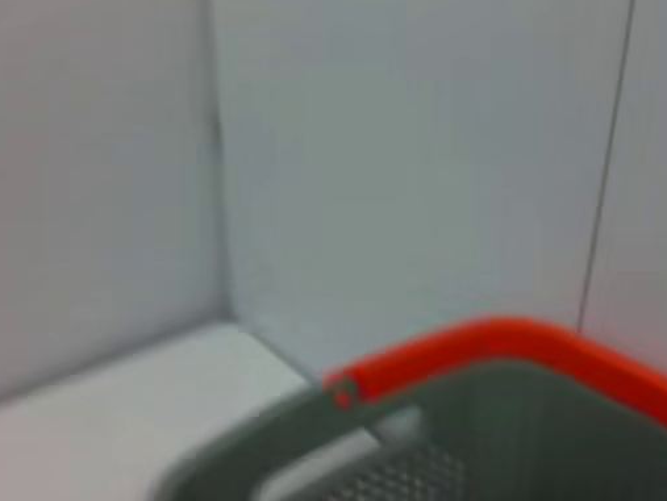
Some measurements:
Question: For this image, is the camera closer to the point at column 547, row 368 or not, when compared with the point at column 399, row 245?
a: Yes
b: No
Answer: a

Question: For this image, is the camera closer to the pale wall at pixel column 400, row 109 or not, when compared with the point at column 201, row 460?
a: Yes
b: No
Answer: b

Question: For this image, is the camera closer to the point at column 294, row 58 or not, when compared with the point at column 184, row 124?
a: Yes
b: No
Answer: a

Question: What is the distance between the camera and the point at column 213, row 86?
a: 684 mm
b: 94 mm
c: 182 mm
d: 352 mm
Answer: a

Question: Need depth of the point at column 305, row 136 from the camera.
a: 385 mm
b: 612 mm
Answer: b

